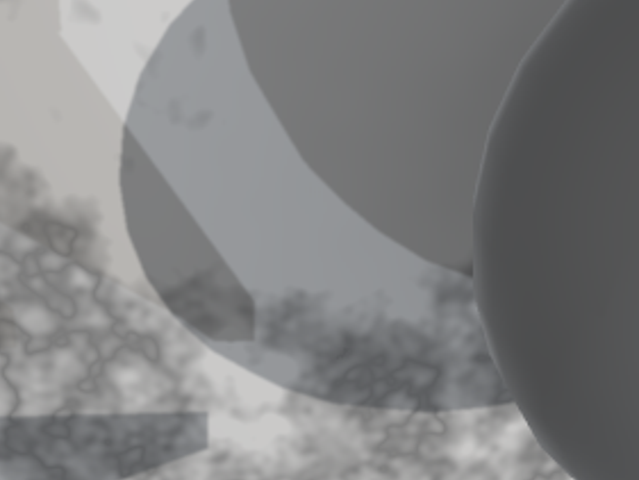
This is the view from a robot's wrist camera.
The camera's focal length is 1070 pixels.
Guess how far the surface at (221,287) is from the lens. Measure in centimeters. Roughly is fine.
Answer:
14
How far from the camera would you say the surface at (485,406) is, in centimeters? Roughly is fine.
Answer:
15
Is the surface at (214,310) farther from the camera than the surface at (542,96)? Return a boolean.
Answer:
True
